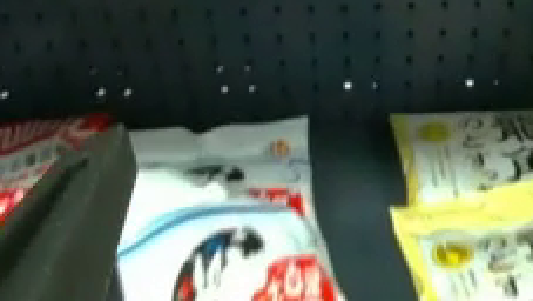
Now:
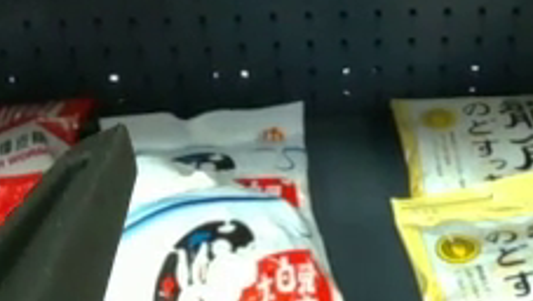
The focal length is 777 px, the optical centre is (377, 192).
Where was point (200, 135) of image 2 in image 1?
[212, 148]
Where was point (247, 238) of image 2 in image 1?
[258, 245]
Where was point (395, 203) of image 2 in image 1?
[393, 212]
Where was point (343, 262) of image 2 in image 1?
[346, 266]
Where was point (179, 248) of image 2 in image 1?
[195, 254]
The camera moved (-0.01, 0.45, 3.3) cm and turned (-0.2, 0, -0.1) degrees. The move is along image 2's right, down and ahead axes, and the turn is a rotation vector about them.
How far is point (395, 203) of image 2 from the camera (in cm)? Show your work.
Match in image 1: (393, 212)
Lens distortion: small
Corrected for the turn = (393, 212) rotated by (0.2, 0, 0.1) degrees = (393, 209)
Shift in y = 209 - 203 = 6 px, too small to triangulate
Depth ≈ 43.8 cm
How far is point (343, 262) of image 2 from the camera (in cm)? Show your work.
Match in image 1: (346, 266)
Lens distortion: small
Corrected for the turn = (346, 266) rotated by (0.2, 0, 0.1) degrees = (346, 263)
Shift in x = 346 - 343 = 3 px, too small to triangulate
Depth ≈ 42.3 cm
